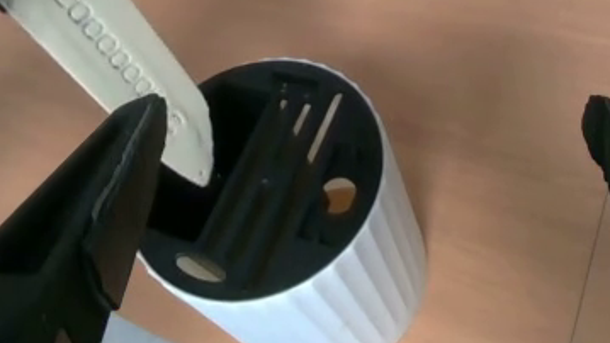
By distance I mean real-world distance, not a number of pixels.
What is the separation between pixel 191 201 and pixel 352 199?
0.293 feet

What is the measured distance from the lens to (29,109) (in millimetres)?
689

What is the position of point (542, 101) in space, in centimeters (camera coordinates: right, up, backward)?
(22.6, 6.7, -51.0)

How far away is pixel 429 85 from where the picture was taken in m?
0.551

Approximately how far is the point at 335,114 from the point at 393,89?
273 mm

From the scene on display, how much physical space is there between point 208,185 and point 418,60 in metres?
0.334

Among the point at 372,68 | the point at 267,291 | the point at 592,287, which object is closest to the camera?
the point at 267,291

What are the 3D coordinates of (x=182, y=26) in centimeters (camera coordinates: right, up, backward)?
(-15.1, 18.1, -68.6)

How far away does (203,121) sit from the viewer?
0.298m

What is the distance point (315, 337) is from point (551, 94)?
0.334 m

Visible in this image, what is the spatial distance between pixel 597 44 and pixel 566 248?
8.45 inches

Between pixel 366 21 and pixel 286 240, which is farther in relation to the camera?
pixel 366 21

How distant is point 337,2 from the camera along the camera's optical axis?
639 mm

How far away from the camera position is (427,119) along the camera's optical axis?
0.534 m

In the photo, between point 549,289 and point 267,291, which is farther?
point 549,289

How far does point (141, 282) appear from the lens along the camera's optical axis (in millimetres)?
527

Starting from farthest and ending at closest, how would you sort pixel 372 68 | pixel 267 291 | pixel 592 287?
pixel 372 68 → pixel 592 287 → pixel 267 291

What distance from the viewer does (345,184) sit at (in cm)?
29.7

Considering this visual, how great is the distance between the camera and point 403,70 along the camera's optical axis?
0.569 meters

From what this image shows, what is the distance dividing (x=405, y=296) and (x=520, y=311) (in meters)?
0.106

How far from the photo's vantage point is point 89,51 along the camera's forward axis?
25.2cm

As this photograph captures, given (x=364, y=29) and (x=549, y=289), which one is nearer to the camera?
(x=549, y=289)

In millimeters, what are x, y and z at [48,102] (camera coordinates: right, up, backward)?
(-310, 85, -684)
